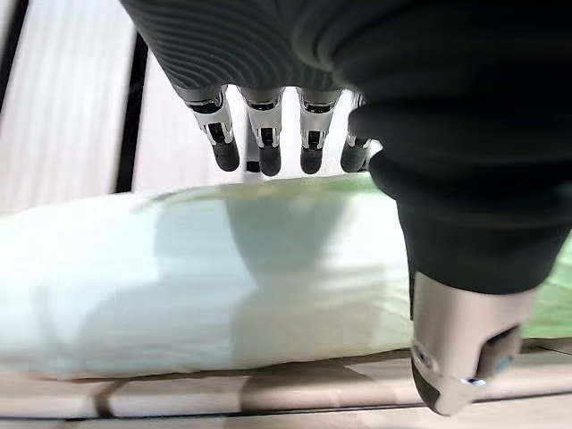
For this image, determine the depth of pixel (247, 315).
[A] 4.1 inches
[B] 8.8 inches
A
For this image, determine the depth of pixel (439, 366).
[A] 1.8 inches
[B] 2.7 inches
B
For this image, determine the depth of pixel (507, 382).
[A] 4.0 inches
[B] 8.1 inches
A
For this image, determine the depth of pixel (333, 219).
[A] 4.2 inches
[B] 7.1 inches
A
For this image, determine the depth of pixel (412, 17).
[A] 4.7 inches
[B] 1.6 inches
[C] 2.7 inches
B
For this image, determine the depth of pixel (36, 87).
[A] 6.4 inches
[B] 9.1 inches
A
